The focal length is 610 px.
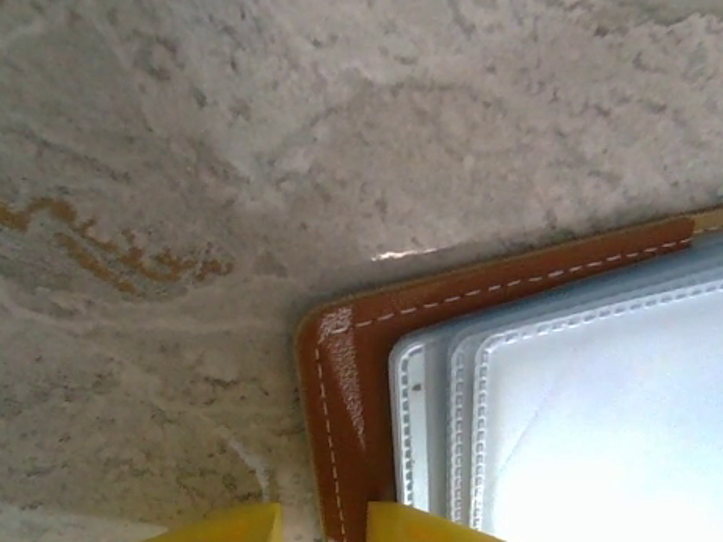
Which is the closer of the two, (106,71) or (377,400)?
(106,71)

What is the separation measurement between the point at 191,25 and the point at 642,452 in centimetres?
8.7

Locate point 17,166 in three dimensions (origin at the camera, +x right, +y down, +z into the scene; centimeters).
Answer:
(-3.4, -1.0, 5.9)

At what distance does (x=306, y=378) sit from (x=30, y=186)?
1.54 inches

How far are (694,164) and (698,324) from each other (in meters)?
0.022

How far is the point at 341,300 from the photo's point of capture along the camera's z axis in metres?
0.076

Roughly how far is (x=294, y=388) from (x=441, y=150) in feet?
0.118

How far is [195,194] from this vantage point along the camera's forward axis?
2.61 inches

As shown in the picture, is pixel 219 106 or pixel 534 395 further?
pixel 534 395

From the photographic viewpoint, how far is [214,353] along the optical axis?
76 millimetres

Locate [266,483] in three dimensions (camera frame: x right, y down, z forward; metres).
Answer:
(-0.014, 0.031, 0.088)

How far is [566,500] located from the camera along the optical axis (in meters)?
0.096

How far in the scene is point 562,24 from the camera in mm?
72

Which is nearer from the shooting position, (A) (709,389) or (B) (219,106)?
(B) (219,106)

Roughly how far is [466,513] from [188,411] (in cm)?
4.4

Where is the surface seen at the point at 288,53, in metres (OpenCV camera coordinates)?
(-0.008, -0.022, 0.063)

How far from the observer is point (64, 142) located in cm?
5.9

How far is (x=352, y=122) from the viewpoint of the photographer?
69 mm

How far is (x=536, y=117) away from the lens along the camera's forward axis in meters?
0.076

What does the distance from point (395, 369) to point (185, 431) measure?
1.15 inches

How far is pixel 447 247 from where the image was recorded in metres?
0.080
